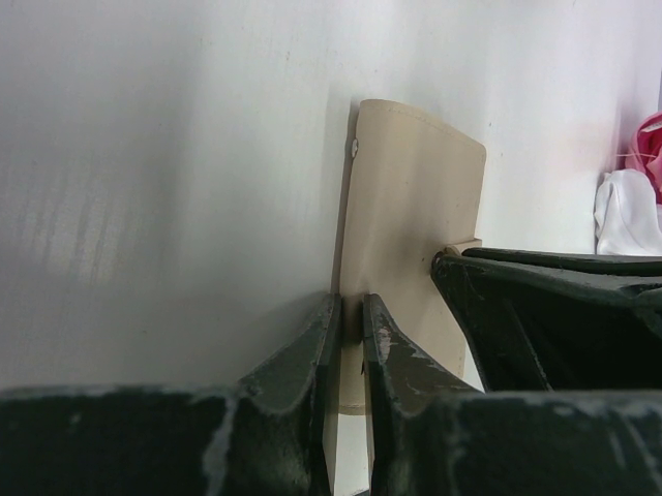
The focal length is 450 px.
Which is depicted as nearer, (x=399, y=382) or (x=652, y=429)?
(x=652, y=429)

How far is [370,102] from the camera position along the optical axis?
14.5 centimetres

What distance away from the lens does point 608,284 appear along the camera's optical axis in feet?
0.356

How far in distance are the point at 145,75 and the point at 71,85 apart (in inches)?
0.62

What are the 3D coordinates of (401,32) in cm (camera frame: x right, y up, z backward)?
(2.7, 8.3, -16.9)

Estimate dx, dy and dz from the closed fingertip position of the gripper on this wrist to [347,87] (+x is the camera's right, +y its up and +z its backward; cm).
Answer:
(-0.2, 7.3, -0.1)

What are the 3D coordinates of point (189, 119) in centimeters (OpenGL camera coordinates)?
(-3.4, 3.1, -11.1)

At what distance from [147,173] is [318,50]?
6.8 cm

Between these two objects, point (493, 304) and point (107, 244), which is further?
point (493, 304)

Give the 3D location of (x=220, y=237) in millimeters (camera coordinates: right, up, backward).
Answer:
(-29, 3, -120)

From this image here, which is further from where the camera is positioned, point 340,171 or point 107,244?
point 340,171

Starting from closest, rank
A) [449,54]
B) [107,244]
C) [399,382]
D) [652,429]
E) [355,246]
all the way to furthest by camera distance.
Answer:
[652,429], [399,382], [107,244], [355,246], [449,54]

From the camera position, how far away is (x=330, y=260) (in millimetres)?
150

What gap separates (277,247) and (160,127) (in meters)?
0.046

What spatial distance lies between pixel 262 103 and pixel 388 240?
0.194ft

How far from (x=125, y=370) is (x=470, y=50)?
0.196 meters

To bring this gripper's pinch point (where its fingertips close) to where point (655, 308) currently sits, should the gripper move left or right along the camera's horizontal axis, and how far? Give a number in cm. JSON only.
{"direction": "right", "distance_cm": 6.3}

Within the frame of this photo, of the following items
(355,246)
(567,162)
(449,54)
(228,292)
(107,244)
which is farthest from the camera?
(567,162)

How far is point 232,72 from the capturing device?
0.119m

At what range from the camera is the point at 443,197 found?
16.8 cm

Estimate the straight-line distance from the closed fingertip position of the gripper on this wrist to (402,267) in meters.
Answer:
0.024

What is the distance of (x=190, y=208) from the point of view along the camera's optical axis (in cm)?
11.3

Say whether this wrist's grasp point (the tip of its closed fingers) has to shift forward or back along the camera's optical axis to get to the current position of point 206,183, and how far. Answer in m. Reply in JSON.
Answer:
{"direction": "back", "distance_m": 0.033}

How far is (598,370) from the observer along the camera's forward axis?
11.0 cm

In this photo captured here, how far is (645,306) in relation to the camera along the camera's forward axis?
3.68 inches

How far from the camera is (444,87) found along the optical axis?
194 millimetres

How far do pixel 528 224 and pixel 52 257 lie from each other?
0.836 ft
